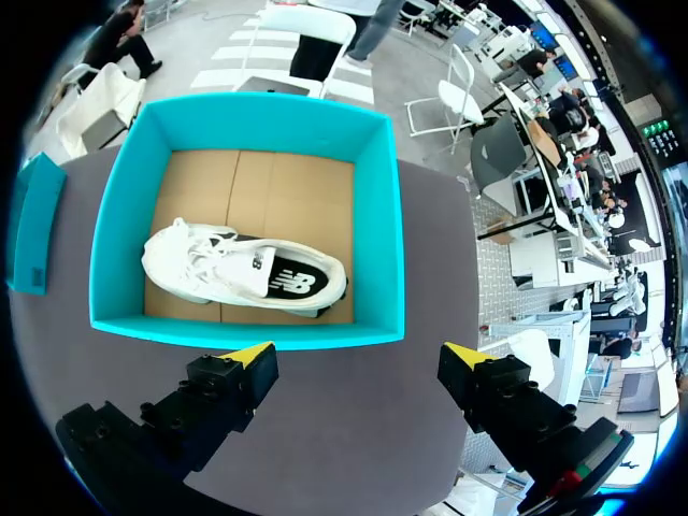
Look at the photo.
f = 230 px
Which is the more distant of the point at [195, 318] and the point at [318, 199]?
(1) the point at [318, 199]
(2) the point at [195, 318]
1

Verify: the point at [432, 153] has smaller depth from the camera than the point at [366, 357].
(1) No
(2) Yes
1

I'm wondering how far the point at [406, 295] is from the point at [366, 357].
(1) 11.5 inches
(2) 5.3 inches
2

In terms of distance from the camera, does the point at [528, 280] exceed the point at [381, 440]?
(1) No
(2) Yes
2

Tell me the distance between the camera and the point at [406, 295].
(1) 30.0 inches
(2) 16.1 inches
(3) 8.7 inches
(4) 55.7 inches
2

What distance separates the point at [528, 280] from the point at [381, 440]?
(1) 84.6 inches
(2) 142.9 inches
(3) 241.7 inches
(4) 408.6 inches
1

